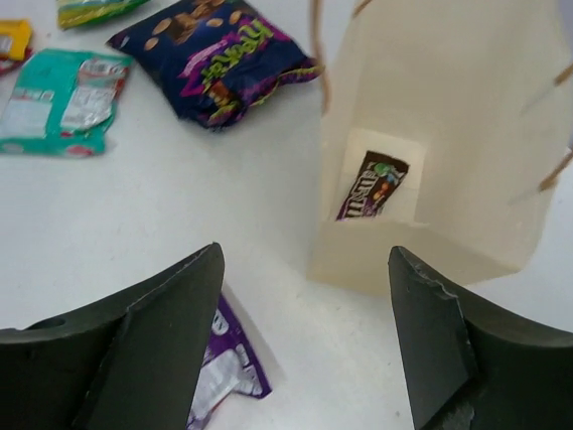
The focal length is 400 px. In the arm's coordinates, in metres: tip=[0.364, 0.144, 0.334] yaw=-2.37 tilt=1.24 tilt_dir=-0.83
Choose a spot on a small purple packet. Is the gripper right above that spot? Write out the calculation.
Small purple packet: pixel (232, 369)
Where the gripper would land: (294, 321)
Offset right in the picture ≈ -0.062 m
Offset up in the picture ≈ -0.051 m
Picture right, in the arm's axes = (cos(yaw), sin(yaw)) = (cos(-2.37), sin(-2.37)) = (-0.717, -0.697)
Picture up, in the arm's axes = (-sin(yaw), cos(yaw)) = (0.697, -0.717)
Move = offset right × picture right + offset up × picture up = -0.062 × (-0.717, -0.697) + (-0.051) × (0.697, -0.717) = (0.009, 0.080) m
New position = tip + move = (0.364, 0.144) + (0.009, 0.080) = (0.373, 0.224) m
Distance to move = √(0.009² + 0.080²) = 0.081 m
Lined up (within 0.02 m)? 0.081 ≥ 0.02, so no
